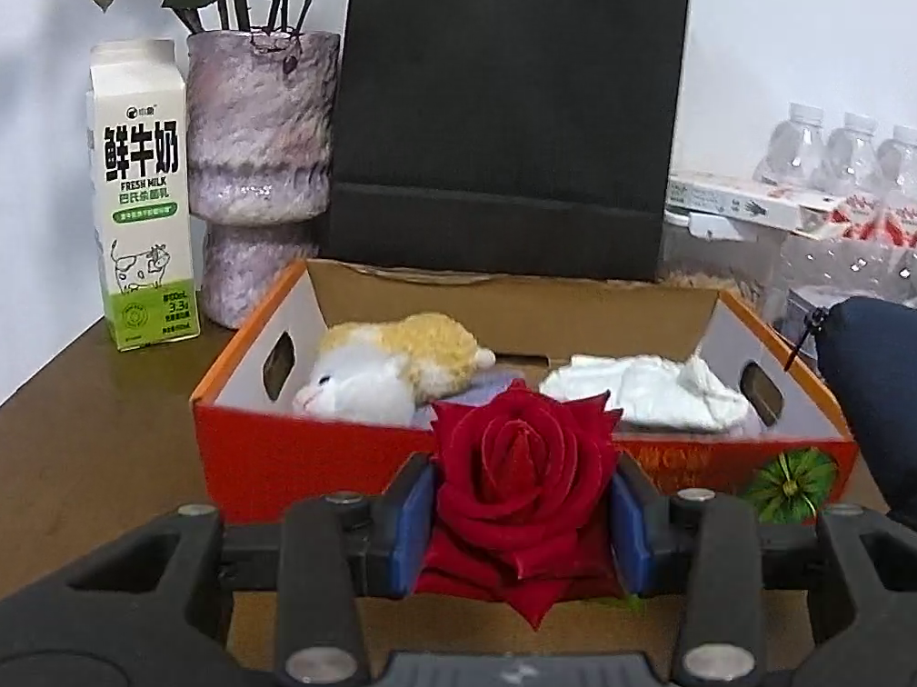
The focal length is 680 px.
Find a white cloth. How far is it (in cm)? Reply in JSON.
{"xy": [649, 391], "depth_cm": 35.4}
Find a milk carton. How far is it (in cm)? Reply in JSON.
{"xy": [142, 204], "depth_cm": 44.2}
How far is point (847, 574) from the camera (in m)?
0.076
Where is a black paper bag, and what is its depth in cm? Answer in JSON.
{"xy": [508, 104], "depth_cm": 48.2}
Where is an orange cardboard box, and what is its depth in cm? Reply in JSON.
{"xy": [308, 463], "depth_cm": 28.9}
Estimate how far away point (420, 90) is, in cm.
47.6
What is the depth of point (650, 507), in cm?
11.3
